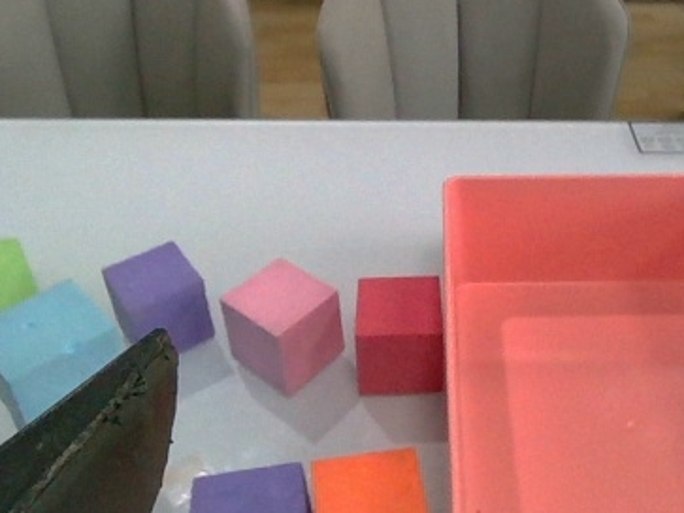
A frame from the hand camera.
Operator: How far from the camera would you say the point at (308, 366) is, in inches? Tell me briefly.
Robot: Roughly 22.0 inches from the viewpoint.
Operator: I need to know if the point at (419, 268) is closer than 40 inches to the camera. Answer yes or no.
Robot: yes
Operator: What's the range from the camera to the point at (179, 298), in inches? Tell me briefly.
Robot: Roughly 22.5 inches from the viewpoint.
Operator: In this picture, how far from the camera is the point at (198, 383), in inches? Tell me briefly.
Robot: About 22.8 inches.
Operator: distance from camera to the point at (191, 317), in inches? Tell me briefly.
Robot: 23.1 inches from the camera.
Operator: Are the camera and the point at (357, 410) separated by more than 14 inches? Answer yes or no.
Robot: yes
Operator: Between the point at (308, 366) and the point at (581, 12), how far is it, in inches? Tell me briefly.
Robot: Roughly 29.2 inches.
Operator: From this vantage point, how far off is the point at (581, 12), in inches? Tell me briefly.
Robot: Maybe 40.7 inches.
